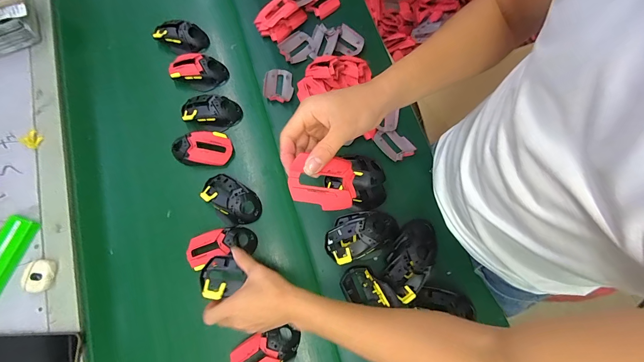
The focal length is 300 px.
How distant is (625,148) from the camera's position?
194 millimetres

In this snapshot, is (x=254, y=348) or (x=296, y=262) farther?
(x=296, y=262)

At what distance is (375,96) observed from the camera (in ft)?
1.077

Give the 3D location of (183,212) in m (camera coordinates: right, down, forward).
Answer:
(-0.259, 0.058, 0.567)

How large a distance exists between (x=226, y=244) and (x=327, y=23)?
51.4 cm

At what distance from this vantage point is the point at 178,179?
57.9 cm

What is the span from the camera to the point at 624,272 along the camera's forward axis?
262 millimetres

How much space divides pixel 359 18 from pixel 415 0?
0.992 feet

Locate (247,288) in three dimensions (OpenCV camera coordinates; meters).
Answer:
(-0.099, 0.143, 0.403)

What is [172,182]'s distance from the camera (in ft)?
1.891

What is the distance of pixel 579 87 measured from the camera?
220mm

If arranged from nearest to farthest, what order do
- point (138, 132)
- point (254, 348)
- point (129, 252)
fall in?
1. point (254, 348)
2. point (129, 252)
3. point (138, 132)

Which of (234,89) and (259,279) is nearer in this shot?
(259,279)

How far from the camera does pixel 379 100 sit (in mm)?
333

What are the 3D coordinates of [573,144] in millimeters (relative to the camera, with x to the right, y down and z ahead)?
(195, -28, 234)

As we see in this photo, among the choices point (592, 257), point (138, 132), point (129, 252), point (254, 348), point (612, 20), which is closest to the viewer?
point (612, 20)

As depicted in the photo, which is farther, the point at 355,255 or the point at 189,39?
the point at 189,39

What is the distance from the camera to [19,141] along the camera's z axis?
0.581 metres

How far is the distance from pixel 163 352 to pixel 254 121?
1.432 ft

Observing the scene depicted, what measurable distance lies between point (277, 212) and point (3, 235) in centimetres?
47.1

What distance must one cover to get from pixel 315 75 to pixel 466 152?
1.146 feet

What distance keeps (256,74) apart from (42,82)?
17.35 inches

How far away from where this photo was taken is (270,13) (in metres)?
0.653
